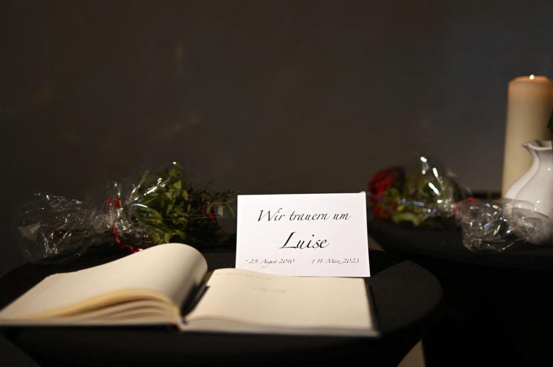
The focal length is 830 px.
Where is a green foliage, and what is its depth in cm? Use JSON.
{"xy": [181, 209], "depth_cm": 134.7}
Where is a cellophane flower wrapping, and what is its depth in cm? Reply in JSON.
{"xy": [122, 217], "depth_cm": 135.4}
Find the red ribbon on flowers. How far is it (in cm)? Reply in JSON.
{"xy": [114, 229], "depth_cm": 136.5}
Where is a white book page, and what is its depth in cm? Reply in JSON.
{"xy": [284, 301], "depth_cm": 108.1}
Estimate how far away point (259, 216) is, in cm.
126.0
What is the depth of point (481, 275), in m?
1.360
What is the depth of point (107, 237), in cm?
138.9
